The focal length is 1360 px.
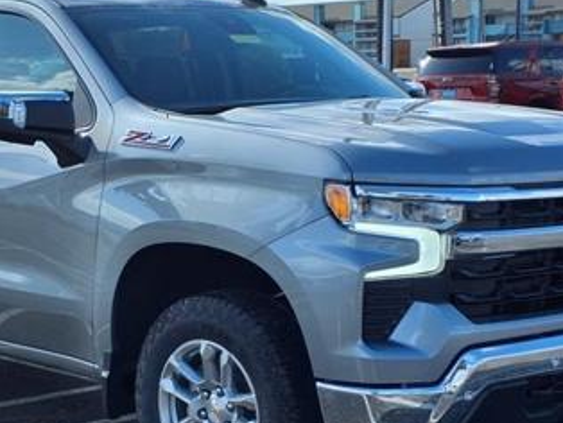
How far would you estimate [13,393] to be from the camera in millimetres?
6743

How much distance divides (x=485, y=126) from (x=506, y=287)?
2.09 ft

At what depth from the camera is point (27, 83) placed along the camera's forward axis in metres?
5.51

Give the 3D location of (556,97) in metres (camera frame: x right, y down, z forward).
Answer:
(4.58, -1.89, 23.32)

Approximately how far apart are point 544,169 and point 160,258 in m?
1.40

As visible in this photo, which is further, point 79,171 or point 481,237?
point 79,171

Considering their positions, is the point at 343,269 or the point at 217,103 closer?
the point at 343,269

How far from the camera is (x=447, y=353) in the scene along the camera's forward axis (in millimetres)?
4170

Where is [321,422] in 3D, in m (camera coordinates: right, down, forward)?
(0.13, 0.69, 4.49)

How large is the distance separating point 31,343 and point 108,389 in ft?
1.57

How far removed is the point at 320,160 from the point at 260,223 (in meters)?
0.30

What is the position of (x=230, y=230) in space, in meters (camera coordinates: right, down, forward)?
(-0.17, 0.06, 4.54)

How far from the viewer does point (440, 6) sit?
38.5 metres

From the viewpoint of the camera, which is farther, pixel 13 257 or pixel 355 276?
pixel 13 257

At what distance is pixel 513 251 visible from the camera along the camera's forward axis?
433 cm

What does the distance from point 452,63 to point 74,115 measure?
18413 millimetres

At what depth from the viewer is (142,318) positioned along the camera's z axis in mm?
5123

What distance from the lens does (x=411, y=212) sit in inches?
167

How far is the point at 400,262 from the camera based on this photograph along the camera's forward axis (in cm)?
421

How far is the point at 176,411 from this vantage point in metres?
4.83

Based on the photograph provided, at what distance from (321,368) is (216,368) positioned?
0.51 metres
